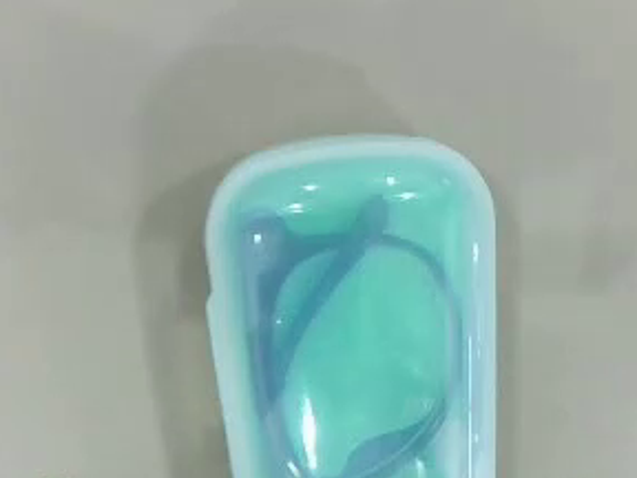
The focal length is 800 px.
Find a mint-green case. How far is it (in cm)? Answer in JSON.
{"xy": [352, 246], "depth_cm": 16.9}
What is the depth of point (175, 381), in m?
0.194
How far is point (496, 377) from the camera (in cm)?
20.4
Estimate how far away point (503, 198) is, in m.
0.189
